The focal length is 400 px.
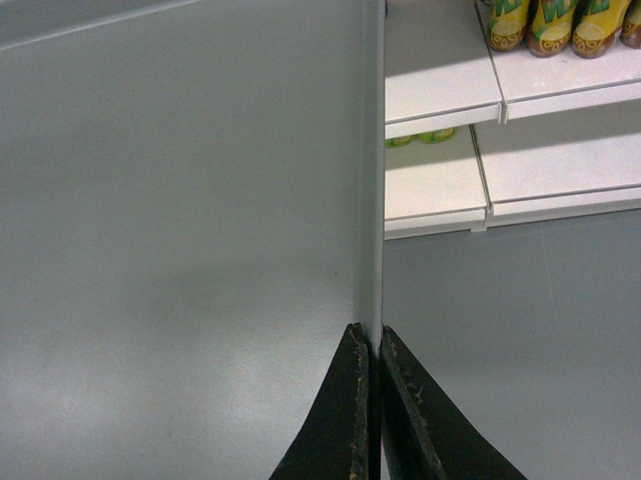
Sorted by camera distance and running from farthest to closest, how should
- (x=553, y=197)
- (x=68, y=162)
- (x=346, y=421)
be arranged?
(x=553, y=197) → (x=68, y=162) → (x=346, y=421)

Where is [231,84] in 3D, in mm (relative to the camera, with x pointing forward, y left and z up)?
(145, 33, 60)

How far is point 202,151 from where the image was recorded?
0.462 ft

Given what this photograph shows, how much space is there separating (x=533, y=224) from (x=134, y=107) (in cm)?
101.1

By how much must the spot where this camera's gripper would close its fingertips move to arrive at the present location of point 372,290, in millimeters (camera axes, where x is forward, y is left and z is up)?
(0, -3, 12)

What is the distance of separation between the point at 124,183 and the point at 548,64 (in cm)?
78.2

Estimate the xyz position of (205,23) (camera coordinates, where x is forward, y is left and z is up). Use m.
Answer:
(0.168, 0.049, 0.095)

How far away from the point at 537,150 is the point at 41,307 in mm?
965

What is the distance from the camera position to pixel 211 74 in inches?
5.89

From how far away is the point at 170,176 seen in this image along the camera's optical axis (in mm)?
141

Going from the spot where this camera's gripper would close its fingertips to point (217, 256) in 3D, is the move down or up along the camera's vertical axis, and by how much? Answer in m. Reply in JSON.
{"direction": "up", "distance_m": 0.021}

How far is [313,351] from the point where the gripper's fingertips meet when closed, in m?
0.014

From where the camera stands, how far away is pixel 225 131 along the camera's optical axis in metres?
0.141

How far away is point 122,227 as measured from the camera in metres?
0.140

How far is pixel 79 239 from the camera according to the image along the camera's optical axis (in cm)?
14.4

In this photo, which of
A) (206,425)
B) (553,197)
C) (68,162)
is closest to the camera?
(206,425)

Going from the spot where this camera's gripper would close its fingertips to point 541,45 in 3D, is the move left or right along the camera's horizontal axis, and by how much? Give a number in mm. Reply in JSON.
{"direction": "right", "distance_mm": 373}

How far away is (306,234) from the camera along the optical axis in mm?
117

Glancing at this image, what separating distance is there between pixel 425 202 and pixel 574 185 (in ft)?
1.004

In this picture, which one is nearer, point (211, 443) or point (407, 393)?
point (407, 393)

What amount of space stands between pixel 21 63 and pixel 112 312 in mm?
148

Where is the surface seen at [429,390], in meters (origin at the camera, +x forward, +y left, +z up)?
(0.074, -0.020, -0.026)

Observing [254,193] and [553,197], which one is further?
[553,197]

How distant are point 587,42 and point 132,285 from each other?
0.815 m

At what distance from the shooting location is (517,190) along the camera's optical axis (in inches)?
33.64

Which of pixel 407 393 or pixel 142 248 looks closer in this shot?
pixel 407 393

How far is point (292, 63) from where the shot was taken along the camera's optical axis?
5.59 inches
